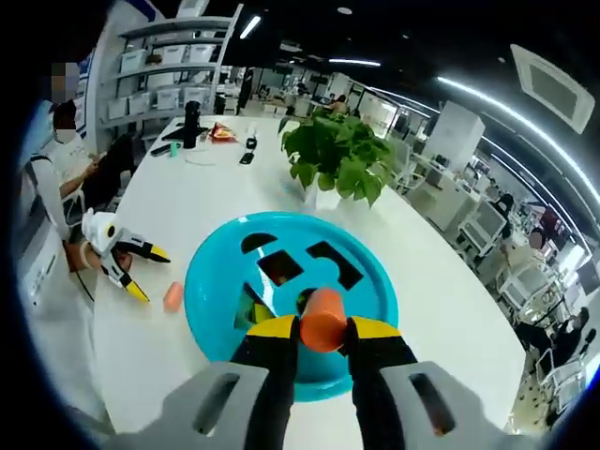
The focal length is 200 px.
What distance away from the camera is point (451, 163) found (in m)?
3.878

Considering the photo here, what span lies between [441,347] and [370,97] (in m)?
6.728

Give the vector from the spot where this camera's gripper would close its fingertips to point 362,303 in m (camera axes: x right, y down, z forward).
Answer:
(0.034, 0.018, 0.053)

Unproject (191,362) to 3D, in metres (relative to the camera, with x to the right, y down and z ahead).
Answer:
(-0.198, 0.212, 0.212)

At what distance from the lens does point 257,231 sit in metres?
0.211

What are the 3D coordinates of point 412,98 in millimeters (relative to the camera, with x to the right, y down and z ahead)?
(2799, -3758, 4259)

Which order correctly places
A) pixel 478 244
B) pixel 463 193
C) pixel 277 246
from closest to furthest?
pixel 277 246
pixel 478 244
pixel 463 193

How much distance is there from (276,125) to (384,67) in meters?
4.450

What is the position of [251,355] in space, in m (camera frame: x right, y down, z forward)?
(-0.025, 0.050, 0.063)

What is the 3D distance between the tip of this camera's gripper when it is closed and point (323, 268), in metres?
0.073

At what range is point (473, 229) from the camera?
1.964m

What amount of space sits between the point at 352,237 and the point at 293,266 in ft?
0.278

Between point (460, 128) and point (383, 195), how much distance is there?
4687 millimetres

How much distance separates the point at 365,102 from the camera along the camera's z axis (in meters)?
5.312

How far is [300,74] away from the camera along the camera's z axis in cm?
492.2

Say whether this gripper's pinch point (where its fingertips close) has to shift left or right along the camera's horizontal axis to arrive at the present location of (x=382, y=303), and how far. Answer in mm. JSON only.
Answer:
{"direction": "right", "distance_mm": 56}

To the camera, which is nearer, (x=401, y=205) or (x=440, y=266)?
(x=440, y=266)

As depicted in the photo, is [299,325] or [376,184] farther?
[376,184]

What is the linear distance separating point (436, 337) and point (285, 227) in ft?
1.516

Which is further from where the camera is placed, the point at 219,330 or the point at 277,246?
the point at 277,246

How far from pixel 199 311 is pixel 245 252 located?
3.06 inches

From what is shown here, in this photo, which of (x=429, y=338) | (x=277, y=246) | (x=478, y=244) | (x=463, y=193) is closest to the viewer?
(x=277, y=246)

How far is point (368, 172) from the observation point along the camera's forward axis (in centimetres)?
47.0

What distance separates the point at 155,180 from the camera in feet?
1.624

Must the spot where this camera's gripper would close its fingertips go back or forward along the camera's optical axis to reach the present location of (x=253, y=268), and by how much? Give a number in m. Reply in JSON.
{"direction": "forward", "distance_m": 0.046}

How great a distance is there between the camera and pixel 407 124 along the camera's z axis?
4.819m

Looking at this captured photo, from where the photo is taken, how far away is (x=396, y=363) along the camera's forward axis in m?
0.057
